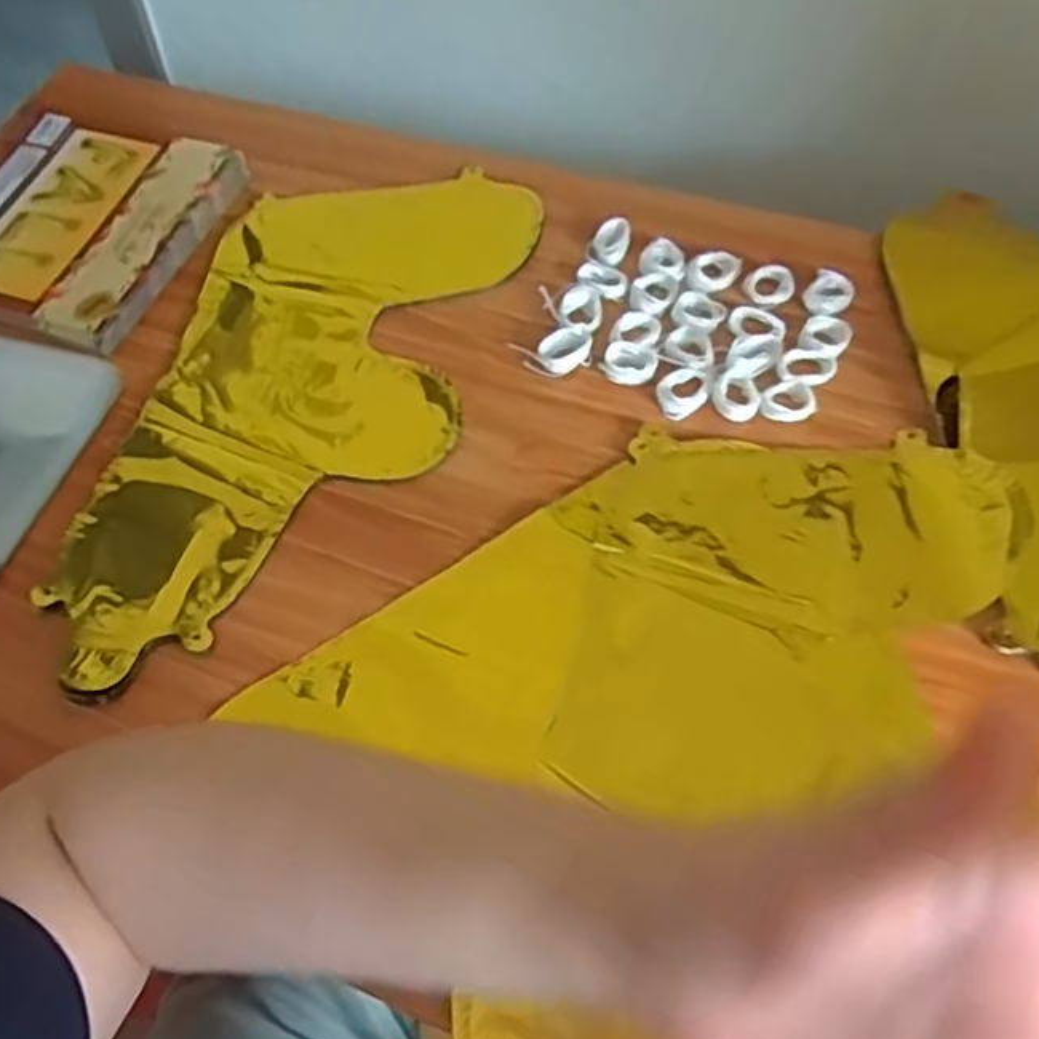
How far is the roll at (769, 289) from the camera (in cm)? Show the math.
Edges: (742, 287), (795, 287)
True size ≈ 3.4 cm
Size in pixels = 795 − 742 = 53 px
Focal length ≈ 900 px
Distance = focal length × true size / size in pixels = 900 × 3.4 / 53 = 57.7 cm
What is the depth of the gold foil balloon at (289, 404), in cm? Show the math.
Edges: (381, 187), (113, 691)
True size ≈ 34.6 cm
Size in pixels = √((381 − 113)² + (691 − 187)²) = 571 px
Distance = focal length × true size / size in pixels = 900 × 34.6 / 571 = 54.5 cm
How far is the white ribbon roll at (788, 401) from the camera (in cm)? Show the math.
Edges: (760, 401), (817, 401)
True size ≈ 3.4 cm
Size in pixels = 817 − 760 = 57 px
Distance = focal length × true size / size in pixels = 900 × 3.4 / 57 = 53.7 cm
